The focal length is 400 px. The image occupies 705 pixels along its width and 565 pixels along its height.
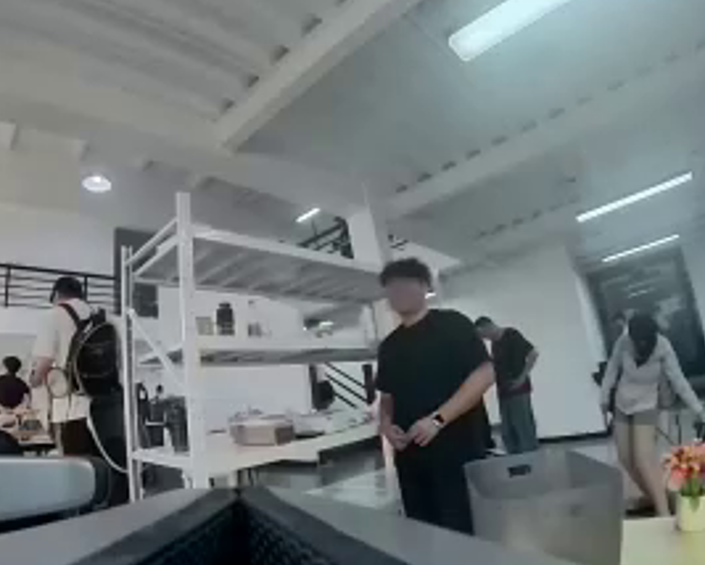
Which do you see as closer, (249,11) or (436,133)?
(249,11)

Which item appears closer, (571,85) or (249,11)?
(249,11)

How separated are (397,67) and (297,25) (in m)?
0.65

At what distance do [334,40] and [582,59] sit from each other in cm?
169.7

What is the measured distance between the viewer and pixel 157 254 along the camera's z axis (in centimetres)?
158.4

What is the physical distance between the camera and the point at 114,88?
193.1cm

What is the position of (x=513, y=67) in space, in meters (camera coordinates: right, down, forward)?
(1.069, -1.337, 2.397)

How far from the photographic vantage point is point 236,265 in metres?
1.97

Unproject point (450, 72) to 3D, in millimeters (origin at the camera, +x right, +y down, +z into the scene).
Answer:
(650, -1286, 2381)

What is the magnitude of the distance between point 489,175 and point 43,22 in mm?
3316

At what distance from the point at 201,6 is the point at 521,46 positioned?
1832 millimetres

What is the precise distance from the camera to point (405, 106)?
2.63 meters

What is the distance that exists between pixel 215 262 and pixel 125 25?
4.427ft

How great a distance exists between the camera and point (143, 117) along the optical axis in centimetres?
204.1

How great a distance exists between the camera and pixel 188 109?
7.630 ft

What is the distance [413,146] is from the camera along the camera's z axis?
3.10 m

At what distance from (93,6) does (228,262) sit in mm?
1480

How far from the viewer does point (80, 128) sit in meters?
1.82

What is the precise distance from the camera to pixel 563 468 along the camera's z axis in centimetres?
89.8

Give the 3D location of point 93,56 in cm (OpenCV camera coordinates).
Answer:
(-133.8, -127.7, 169.5)
